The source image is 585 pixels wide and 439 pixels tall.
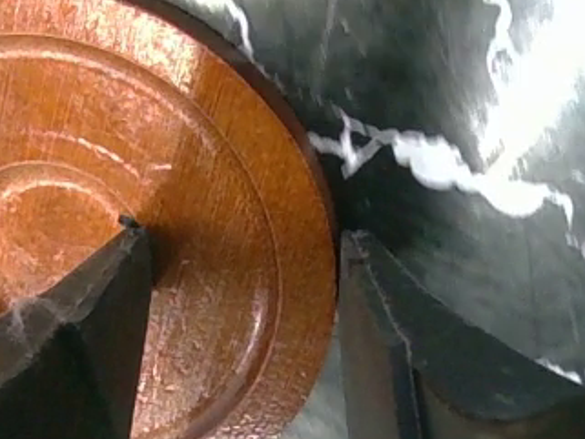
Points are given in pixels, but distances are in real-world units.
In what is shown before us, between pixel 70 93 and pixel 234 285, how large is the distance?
4.6cm

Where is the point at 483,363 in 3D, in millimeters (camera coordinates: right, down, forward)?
(20, 15, 83)

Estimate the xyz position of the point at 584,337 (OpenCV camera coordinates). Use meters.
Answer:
(0.056, 0.023, 0.155)

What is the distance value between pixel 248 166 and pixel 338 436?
0.065 m

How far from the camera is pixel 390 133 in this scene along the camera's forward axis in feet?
0.474

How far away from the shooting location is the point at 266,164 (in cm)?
14.0

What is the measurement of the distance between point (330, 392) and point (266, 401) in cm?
1.8

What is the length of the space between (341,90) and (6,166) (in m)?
0.065

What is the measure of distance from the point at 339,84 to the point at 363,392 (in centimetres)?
6.3

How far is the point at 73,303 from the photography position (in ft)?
0.341

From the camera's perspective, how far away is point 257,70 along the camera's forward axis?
0.465ft

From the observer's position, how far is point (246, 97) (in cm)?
13.7

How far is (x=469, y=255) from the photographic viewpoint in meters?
0.152

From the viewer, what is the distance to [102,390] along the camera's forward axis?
102mm

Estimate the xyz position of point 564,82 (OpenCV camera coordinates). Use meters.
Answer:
(0.048, -0.024, 0.138)

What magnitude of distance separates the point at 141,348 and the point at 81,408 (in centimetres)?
4.1

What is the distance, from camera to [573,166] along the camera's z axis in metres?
0.143

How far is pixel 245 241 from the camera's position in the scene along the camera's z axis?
14.5 cm
